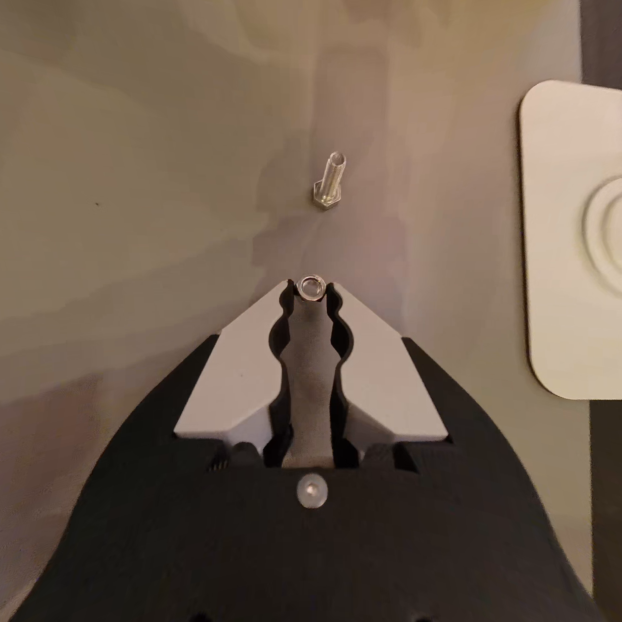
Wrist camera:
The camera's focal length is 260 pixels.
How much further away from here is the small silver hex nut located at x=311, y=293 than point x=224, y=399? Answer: 73 mm
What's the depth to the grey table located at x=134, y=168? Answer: 157 mm
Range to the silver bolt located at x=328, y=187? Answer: 152 mm
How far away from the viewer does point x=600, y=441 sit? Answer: 177 mm
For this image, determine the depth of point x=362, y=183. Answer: 173 mm
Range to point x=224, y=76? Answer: 168 mm
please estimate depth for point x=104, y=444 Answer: 144 mm
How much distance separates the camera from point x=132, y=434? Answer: 63 mm
